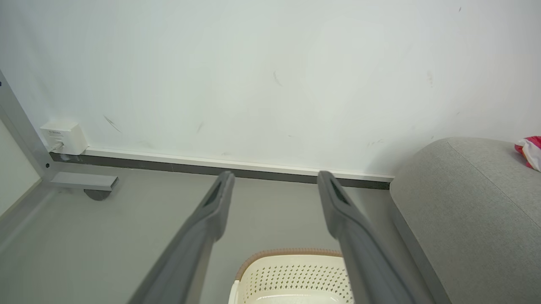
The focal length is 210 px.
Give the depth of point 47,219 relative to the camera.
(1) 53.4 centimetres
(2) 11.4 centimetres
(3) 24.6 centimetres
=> (1) 53.4 centimetres
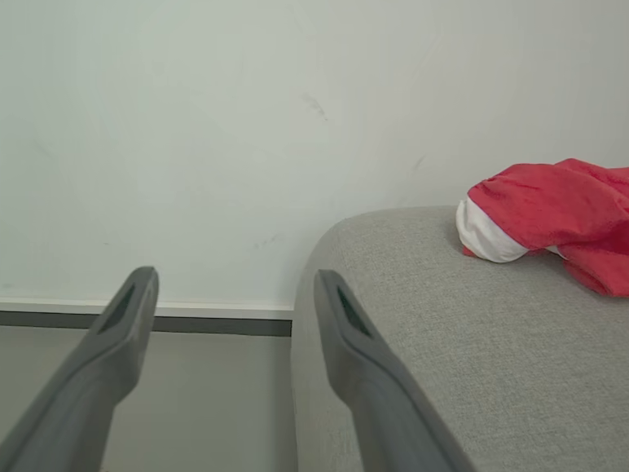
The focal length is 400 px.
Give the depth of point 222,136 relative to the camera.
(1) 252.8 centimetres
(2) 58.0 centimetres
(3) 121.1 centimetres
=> (2) 58.0 centimetres
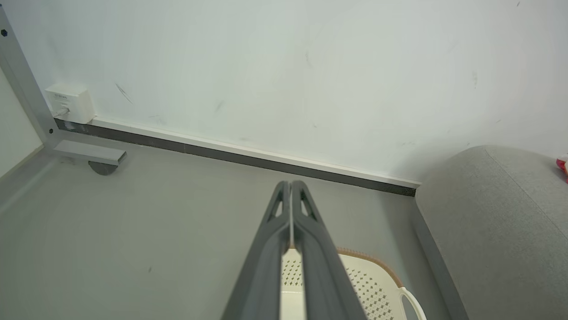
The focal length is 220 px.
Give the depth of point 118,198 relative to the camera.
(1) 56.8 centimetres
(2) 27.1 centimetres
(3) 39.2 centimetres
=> (1) 56.8 centimetres
